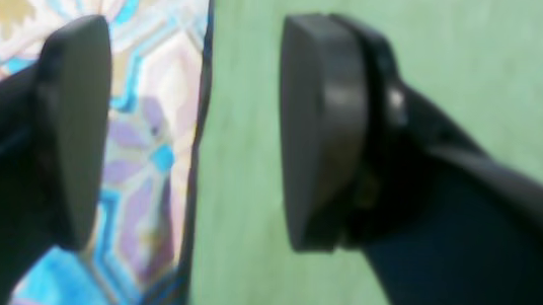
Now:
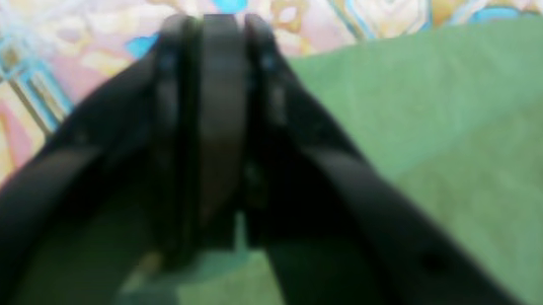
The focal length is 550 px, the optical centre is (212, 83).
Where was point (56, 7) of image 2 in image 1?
out of view
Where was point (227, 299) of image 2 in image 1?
hidden
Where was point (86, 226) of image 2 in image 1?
on the gripper
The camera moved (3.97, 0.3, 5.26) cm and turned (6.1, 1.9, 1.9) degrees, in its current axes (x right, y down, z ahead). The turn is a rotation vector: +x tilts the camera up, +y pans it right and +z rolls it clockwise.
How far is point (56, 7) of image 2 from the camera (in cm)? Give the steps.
Match in image 1: out of view, so can't triangulate
Depth by eye ~ 16.2 cm
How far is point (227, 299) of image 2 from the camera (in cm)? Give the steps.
Match in image 1: hidden, so can't triangulate
Depth by eye ~ 14.3 cm
